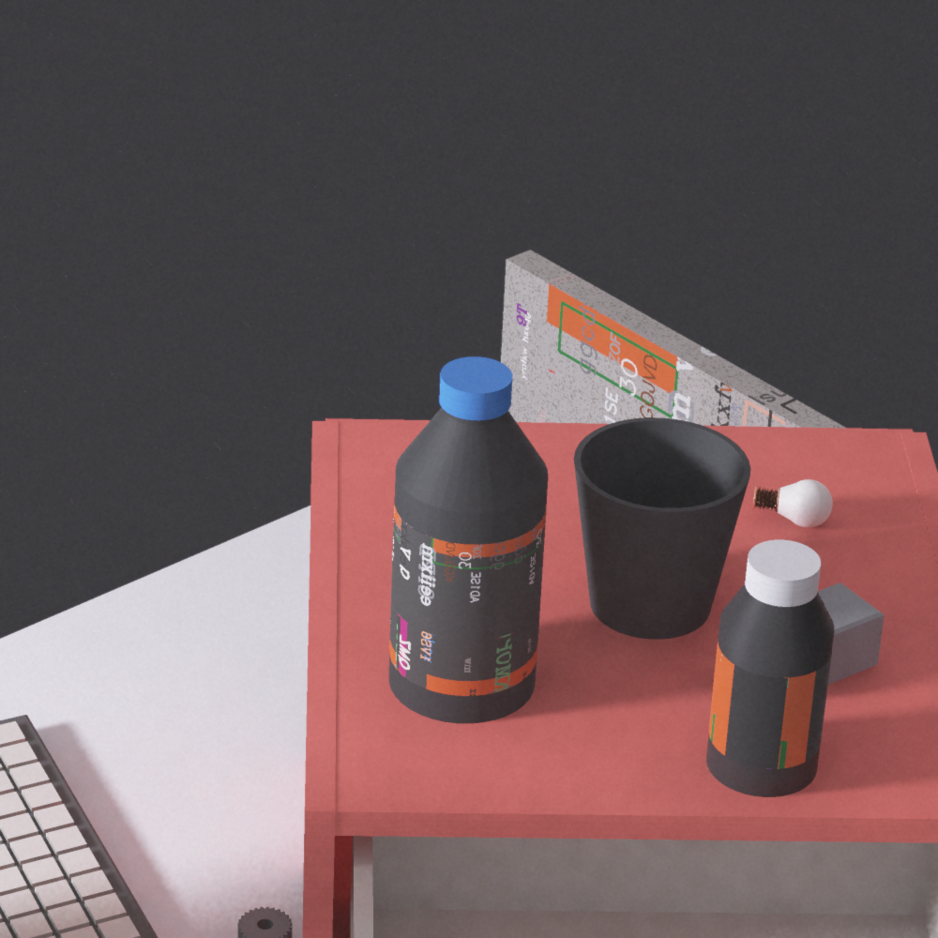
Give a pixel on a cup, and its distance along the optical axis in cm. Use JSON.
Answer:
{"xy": [651, 547], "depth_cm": 140.5}

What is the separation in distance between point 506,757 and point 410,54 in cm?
285.3

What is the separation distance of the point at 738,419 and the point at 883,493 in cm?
28.9

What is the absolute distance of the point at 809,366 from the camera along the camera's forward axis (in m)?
3.50

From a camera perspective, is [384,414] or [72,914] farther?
[384,414]

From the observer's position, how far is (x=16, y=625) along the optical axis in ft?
9.92

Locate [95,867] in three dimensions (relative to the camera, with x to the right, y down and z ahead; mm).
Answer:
(-186, 198, 1589)

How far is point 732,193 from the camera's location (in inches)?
151.24

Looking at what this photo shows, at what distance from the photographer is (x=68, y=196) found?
3766 mm

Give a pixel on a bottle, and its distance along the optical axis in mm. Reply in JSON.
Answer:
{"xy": [467, 554], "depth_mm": 1335}

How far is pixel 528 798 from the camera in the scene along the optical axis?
4.395 feet

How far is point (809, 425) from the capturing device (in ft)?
5.90

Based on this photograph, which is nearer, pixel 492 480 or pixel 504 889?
pixel 492 480

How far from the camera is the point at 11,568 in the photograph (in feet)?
10.18

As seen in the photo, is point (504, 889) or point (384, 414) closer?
point (504, 889)

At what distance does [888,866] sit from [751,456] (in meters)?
0.25

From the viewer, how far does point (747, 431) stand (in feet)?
5.24

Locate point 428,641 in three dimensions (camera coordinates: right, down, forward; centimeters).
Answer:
(-1.7, 7.3, 136.4)

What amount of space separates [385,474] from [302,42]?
105.14 inches
